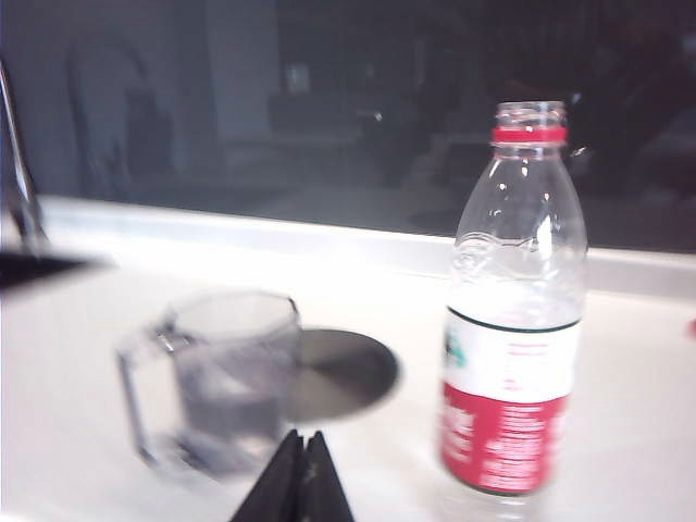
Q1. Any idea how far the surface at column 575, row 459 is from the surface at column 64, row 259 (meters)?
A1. approx 0.755 meters

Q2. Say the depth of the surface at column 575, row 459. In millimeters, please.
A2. It's about 334 millimeters away.

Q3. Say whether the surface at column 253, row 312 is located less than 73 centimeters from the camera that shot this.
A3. yes

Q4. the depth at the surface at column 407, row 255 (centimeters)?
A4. 69.3 centimeters, roughly.

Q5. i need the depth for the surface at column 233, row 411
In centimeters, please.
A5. Depth: 28.6 centimeters.

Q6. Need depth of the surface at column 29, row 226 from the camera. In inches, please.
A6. The camera is 35.0 inches from the surface at column 29, row 226.

